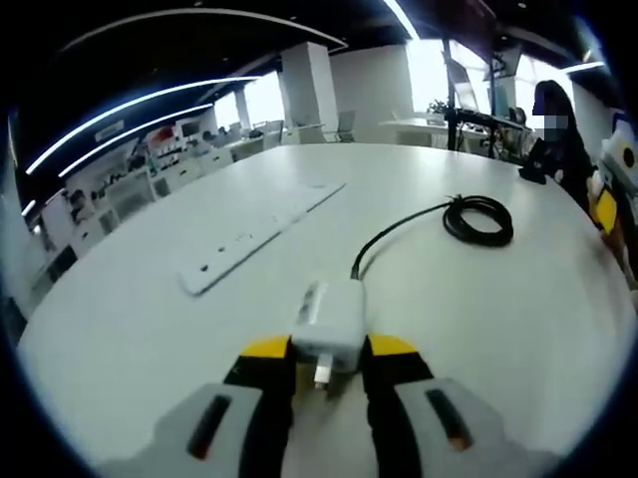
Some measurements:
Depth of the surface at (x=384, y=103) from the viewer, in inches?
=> 149.6 inches
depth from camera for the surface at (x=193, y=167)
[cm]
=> 171.6 centimeters
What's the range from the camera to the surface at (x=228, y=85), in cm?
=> 460.2 centimeters
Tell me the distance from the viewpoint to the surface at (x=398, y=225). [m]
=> 0.216 meters
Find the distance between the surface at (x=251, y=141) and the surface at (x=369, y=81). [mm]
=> 3325 millimeters
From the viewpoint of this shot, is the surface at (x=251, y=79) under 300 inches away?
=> yep
